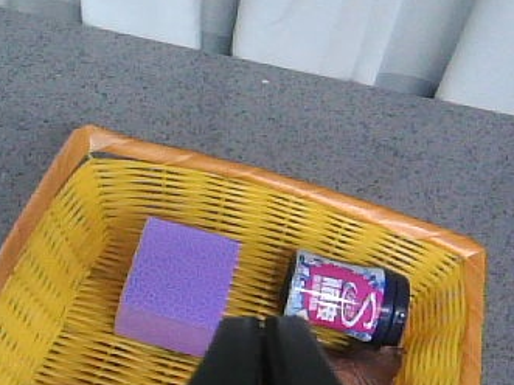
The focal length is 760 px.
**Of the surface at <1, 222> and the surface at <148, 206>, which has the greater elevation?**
The surface at <148, 206>.

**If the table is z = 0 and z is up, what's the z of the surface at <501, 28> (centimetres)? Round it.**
9 cm.

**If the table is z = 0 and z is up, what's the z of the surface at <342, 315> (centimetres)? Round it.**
4 cm.

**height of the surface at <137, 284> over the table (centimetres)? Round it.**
7 cm.

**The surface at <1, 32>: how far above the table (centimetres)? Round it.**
0 cm.

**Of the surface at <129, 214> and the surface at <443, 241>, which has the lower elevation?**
The surface at <129, 214>.

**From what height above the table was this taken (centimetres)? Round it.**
47 cm.

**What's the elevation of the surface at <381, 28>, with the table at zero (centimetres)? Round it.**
6 cm.

